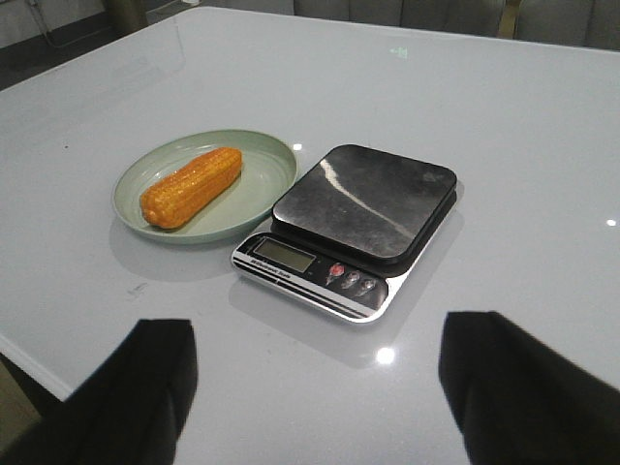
### What gripper opening do I need for the corn? Give it in centimetres. Reply in plain English.
It's about 4.5 cm across.

### Find the distance between the corn and the camera. Give it in centimetres. Reply in plain English.
Around 45.7 cm.

